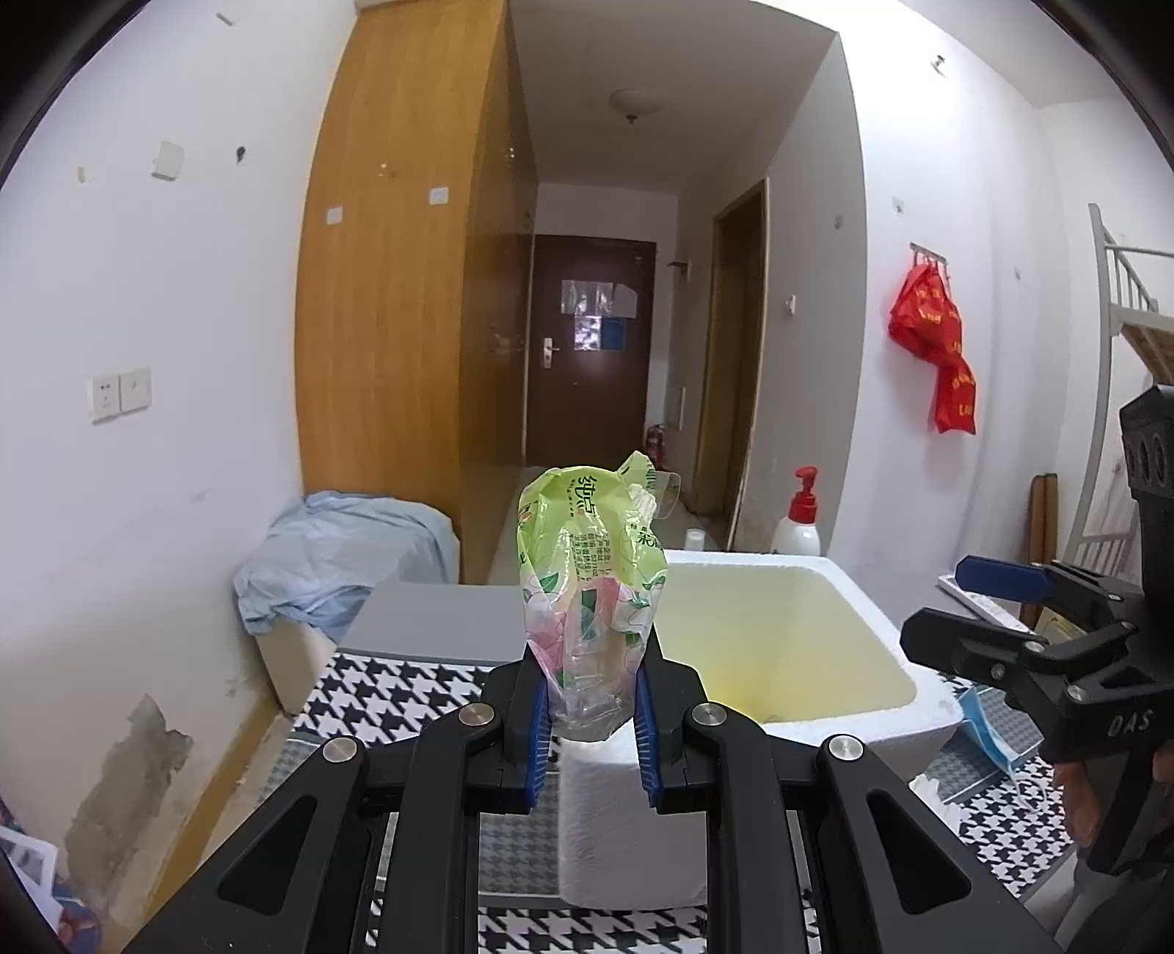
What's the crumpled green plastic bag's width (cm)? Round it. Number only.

3

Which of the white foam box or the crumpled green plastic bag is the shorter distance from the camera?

crumpled green plastic bag

